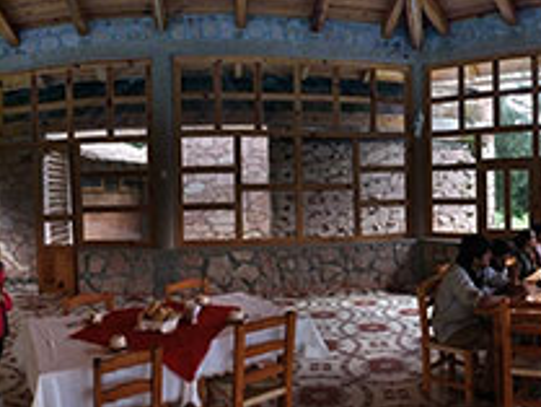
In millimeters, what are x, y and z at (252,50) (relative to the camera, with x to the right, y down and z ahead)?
(-233, -1908, 10650)

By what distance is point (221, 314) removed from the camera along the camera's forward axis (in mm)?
4890

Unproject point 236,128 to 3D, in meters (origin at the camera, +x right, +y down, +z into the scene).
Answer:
(-0.43, -0.93, 10.61)

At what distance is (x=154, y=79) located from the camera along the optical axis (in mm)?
10550

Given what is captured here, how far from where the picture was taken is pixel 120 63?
34.9ft

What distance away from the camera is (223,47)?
1060 centimetres

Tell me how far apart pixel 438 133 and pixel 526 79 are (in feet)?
4.15

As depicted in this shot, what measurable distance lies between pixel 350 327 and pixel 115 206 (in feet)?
13.0

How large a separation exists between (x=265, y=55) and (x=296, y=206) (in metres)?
1.94

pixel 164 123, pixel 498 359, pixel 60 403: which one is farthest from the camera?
pixel 164 123

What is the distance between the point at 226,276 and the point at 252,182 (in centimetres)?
122

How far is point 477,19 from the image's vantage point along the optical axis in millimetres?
10964

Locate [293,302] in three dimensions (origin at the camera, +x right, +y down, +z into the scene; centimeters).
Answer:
(26, 114, 1000)

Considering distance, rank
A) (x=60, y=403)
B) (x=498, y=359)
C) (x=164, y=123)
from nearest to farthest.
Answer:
(x=60, y=403) < (x=498, y=359) < (x=164, y=123)

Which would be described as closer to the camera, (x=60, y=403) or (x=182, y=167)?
(x=60, y=403)

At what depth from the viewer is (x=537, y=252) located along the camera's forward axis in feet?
25.2

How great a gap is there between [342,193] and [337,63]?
1.67m

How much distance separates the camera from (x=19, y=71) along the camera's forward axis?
36.1 feet

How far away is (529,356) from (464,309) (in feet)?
1.70

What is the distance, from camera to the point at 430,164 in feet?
36.7

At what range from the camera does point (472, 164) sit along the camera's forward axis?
1098 centimetres

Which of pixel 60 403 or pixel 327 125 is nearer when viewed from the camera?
pixel 60 403
